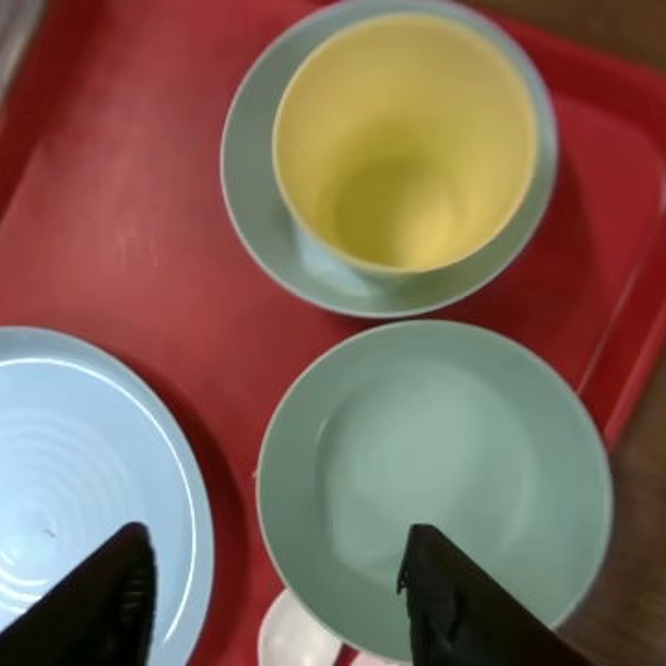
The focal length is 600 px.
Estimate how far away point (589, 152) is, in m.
0.253
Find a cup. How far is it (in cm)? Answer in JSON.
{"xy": [369, 154], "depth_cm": 24.5}
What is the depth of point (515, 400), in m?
0.226
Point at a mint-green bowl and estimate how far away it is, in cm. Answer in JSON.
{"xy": [430, 428], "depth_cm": 25.1}
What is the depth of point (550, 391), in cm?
20.6
